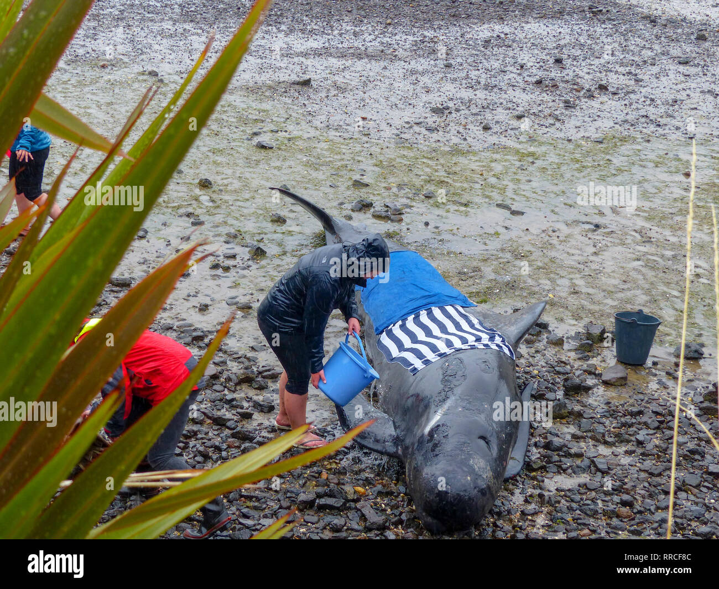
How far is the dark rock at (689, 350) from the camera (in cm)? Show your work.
Opposite edges: (673, 353), (704, 353)
Real size ~ 30.6 cm
Size in pixels = 704 - 673 = 31 px
Focal length ~ 660 px
Distance = focal length * real size / size in pixels = 660 * 30.6 / 31 = 651.5 cm
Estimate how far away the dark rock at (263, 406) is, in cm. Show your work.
Opposite edges: (253, 404), (274, 408)
Real size ~ 18.4 cm
Size in pixels = sqrt((274 - 253)**2 + (408 - 404)**2) = 21 px
Distance = focal length * real size / size in pixels = 660 * 18.4 / 21 = 578.3 cm
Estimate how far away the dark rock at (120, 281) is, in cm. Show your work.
Opposite edges: (109, 282), (132, 282)
Real size ~ 24.8 cm
Size in pixels = 132 - 109 = 23 px
Distance = focal length * real size / size in pixels = 660 * 24.8 / 23 = 711.7 cm
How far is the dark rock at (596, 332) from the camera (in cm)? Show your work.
Opposite edges: (595, 324), (595, 343)
Real size ~ 19.8 cm
Size in pixels = 343 - 324 = 19 px
Distance = focal length * real size / size in pixels = 660 * 19.8 / 19 = 687.8 cm
